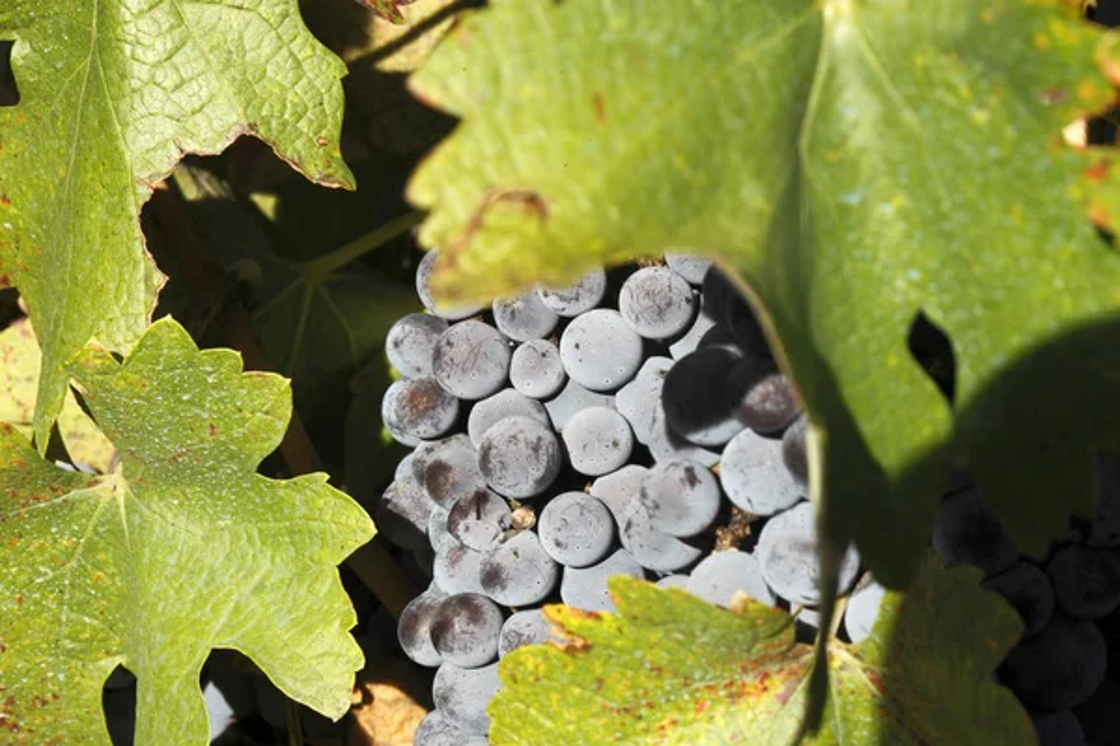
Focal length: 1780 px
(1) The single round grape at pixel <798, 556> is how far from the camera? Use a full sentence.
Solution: The single round grape at pixel <798, 556> lies at roughly 28.8 cm from the camera.
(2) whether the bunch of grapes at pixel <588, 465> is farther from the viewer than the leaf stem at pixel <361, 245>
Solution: No.
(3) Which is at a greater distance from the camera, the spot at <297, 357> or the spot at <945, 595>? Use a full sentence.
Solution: Ranking the spot at <297, 357> and the spot at <945, 595> by depth, the farther comes out as the spot at <297, 357>.
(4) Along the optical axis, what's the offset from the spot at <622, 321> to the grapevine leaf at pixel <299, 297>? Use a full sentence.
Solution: How much farther the grapevine leaf at pixel <299, 297> is than the spot at <622, 321> from the camera: 8.7 cm.
